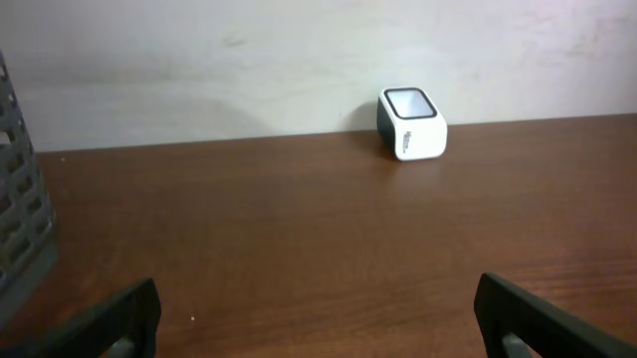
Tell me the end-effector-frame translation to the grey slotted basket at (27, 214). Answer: Left 27.1 centimetres, down 8.7 centimetres and forward 18.1 centimetres
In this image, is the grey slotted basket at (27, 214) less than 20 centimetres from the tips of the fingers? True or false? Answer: False
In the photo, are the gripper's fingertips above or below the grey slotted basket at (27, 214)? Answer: Below
